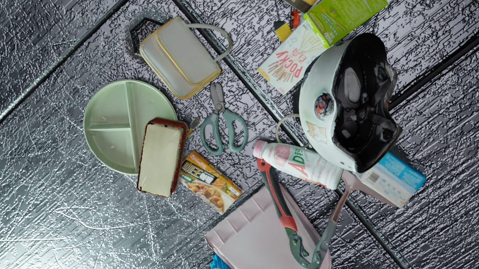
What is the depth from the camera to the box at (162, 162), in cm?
101.2
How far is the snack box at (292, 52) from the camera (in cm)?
96.9
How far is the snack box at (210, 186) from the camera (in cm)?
107.0
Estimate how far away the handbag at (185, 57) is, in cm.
99.5
